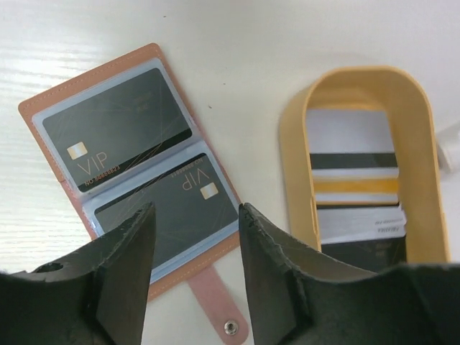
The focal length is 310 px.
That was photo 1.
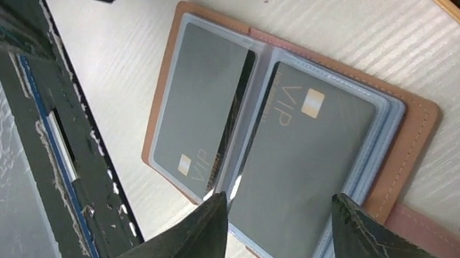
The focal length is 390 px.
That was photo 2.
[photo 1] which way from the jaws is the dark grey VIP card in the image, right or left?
left
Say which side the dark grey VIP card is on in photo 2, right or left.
right
